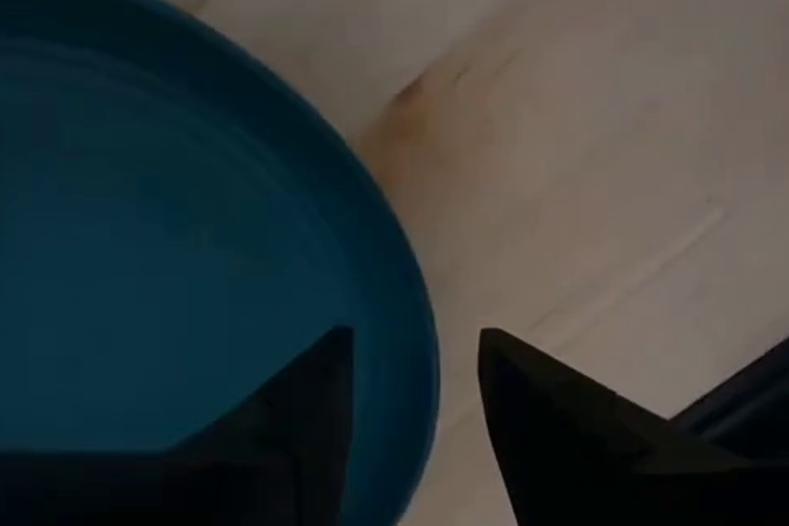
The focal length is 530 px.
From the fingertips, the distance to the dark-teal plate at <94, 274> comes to 3.6 inches.
